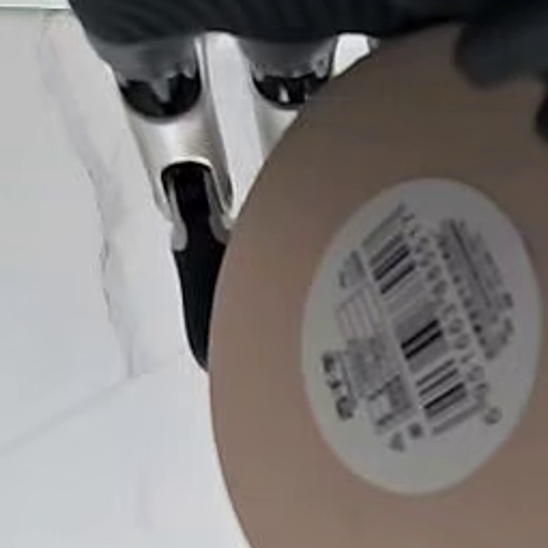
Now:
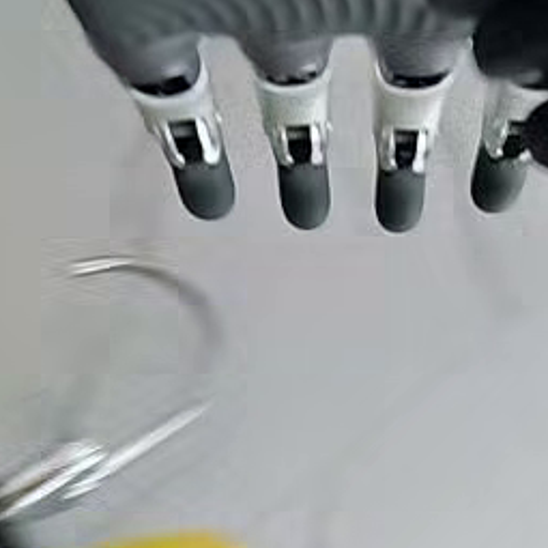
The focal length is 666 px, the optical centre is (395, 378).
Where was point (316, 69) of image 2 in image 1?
moved
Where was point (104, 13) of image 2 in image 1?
on the gripper
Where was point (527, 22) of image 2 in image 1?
on the gripper
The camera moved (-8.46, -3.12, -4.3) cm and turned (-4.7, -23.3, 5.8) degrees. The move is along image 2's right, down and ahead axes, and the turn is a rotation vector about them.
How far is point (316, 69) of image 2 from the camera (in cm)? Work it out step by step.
In image 1: it moved, so can't triangulate
Depth by eye ≈ 13.9 cm
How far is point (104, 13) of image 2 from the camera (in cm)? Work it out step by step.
In image 1: it moves with the camera, so can't triangulate
Depth by eye ≈ 7.9 cm
